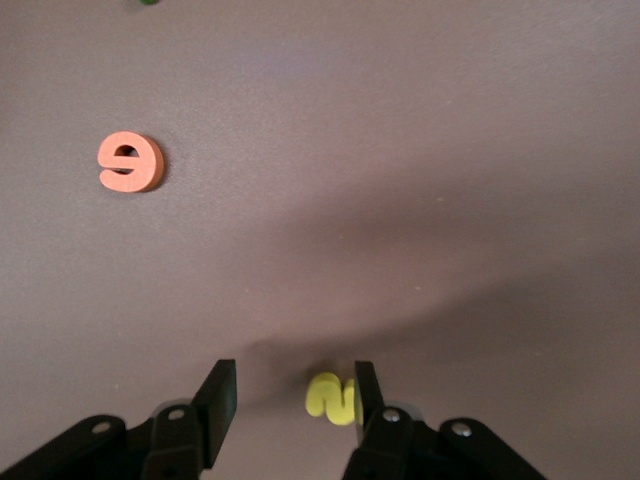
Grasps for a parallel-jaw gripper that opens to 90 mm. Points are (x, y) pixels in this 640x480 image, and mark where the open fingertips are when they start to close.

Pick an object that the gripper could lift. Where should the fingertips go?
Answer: [[82, 163], [187, 162]]

